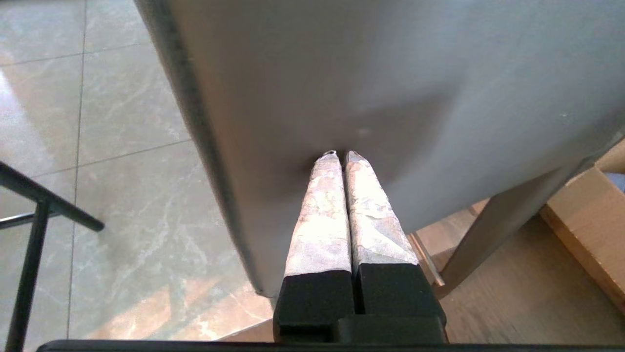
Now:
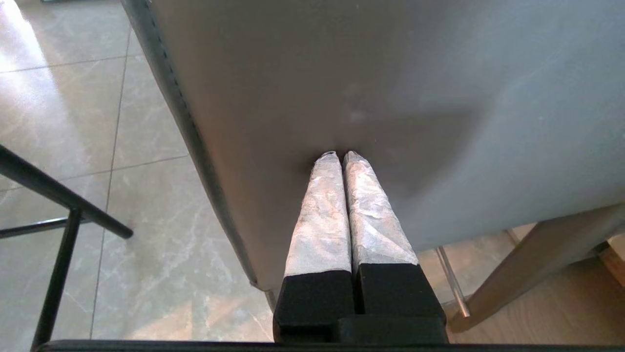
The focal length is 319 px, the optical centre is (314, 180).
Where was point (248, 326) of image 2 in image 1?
[226, 302]
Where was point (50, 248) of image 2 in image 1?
[16, 247]
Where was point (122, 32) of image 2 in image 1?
[77, 29]
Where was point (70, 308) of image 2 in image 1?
[44, 303]
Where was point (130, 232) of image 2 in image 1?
[101, 225]
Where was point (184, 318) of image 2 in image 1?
[162, 300]
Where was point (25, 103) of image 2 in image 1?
out of view
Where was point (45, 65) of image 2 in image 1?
out of view
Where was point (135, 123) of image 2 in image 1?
[99, 120]
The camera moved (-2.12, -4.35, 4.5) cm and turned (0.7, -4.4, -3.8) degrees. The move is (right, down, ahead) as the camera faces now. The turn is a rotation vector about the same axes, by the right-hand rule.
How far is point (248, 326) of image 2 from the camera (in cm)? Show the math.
In image 1: (226, 302)
Lens distortion: small
With the camera's turn undone = (226, 302) rotated by (-0.7, 4.4, 3.8) degrees = (244, 299)
Parallax in y = 299 − 326 = -27 px
Pixels from centre = 299 − 180 = 119 px
Depth = (focal length × move down − pixels from centre × move ahead) / parallax = (319 × (-4.35) − 119 × 4.5) / (-27) = (-1387.65 − 535.5) / (-27) = -1923.15 / (-27) = 71.2 cm
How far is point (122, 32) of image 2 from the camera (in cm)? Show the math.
In image 1: (77, 29)
Lens distortion: small
With the camera's turn undone = (77, 29) rotated by (-0.7, 4.4, 3.8) degrees = (124, 27)
Parallax in y = 27 − 32 = -5 px, too small to triangulate
Depth by eye ≈ 140.6 cm
